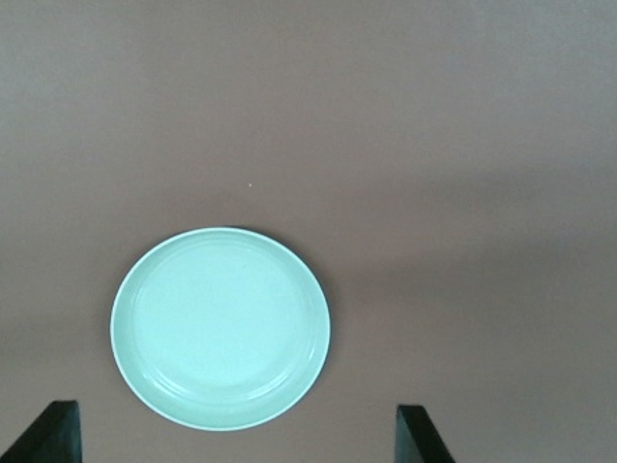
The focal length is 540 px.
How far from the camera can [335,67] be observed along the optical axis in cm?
46.4

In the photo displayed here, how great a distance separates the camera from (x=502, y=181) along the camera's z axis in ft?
1.641

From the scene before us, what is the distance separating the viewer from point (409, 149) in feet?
1.594

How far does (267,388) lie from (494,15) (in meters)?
0.395

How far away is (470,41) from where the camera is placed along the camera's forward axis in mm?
469

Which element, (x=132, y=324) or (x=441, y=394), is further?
(x=441, y=394)

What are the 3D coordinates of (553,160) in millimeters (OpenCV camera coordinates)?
(223, -65, 500)

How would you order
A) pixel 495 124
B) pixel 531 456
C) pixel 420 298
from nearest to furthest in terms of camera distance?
1. pixel 495 124
2. pixel 420 298
3. pixel 531 456

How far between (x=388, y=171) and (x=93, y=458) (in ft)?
1.330

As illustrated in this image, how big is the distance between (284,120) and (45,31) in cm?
21.5

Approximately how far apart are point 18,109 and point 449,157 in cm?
38.1

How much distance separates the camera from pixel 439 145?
1.600 feet

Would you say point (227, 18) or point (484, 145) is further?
point (484, 145)

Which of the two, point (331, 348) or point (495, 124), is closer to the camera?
point (495, 124)

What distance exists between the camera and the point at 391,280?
20.20 inches

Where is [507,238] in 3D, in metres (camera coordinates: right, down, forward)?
(0.186, 0.006, 0.513)

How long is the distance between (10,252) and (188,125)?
0.201 m

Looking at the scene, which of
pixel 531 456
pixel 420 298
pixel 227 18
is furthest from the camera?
pixel 531 456

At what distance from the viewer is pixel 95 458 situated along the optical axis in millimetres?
532

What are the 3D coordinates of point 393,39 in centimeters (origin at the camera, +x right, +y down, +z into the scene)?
(7.3, -16.5, 46.3)

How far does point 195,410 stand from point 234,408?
1.47 inches

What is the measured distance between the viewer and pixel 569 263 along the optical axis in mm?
524

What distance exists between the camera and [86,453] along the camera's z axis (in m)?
0.530
